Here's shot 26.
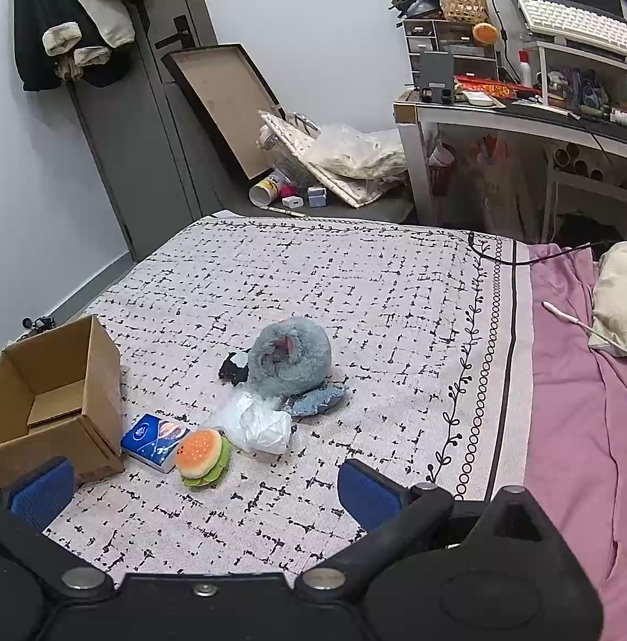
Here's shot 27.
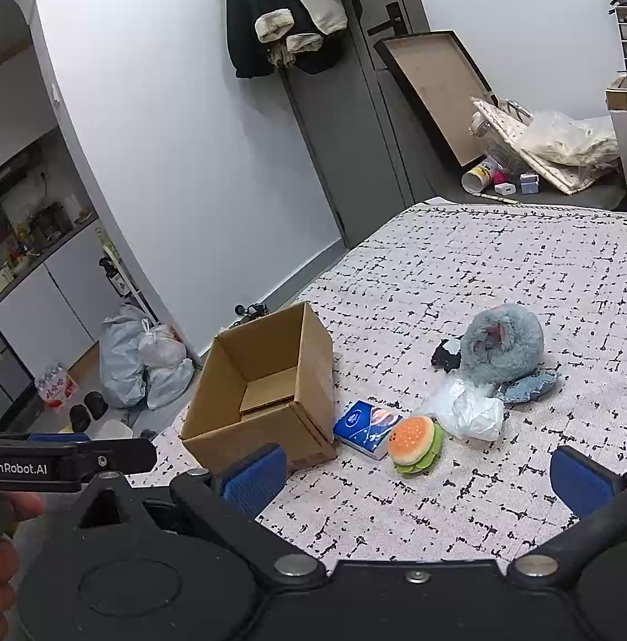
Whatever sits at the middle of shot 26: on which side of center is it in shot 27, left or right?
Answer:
right
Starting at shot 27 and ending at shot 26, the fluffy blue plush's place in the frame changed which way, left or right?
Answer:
left
